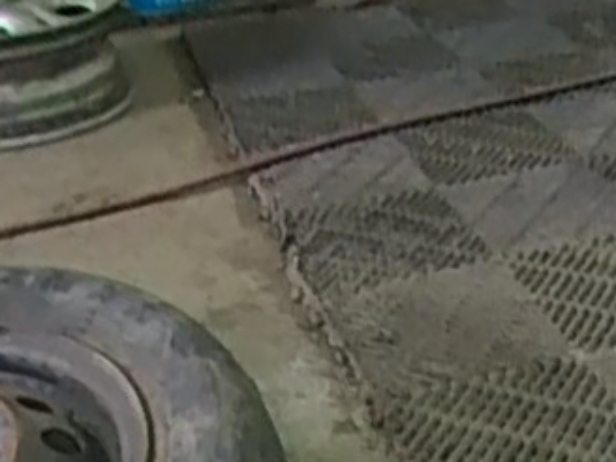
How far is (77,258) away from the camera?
141.0 centimetres

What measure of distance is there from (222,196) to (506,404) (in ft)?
1.768

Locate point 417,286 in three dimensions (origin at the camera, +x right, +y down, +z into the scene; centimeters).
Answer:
(11.5, 5.8, 121.7)

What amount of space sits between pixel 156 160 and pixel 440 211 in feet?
1.432

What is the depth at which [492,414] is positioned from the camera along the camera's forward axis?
39.71 inches

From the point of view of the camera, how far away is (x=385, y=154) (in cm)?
150.7

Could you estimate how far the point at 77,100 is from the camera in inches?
65.66

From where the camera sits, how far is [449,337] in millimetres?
1126

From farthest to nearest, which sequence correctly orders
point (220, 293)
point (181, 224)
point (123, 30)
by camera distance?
point (123, 30) → point (181, 224) → point (220, 293)

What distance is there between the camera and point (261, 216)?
1.386 meters

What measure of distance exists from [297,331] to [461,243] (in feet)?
0.750

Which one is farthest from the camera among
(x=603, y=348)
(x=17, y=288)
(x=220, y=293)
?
(x=220, y=293)

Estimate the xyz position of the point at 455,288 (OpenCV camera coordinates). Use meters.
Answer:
(0.154, 0.060, 1.209)

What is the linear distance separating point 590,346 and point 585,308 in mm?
58

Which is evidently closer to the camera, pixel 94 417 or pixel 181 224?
pixel 94 417

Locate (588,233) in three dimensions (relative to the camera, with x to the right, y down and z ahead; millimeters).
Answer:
(314, 3, 1283)

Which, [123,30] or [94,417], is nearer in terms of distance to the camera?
[94,417]

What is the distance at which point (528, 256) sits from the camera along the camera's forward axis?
125.4 cm

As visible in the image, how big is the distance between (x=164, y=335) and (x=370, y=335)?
1.090ft

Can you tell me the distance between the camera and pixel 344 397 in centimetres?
108.1

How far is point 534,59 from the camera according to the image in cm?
181.2

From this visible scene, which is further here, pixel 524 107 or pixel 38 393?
pixel 524 107

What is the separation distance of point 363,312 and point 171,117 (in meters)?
0.618
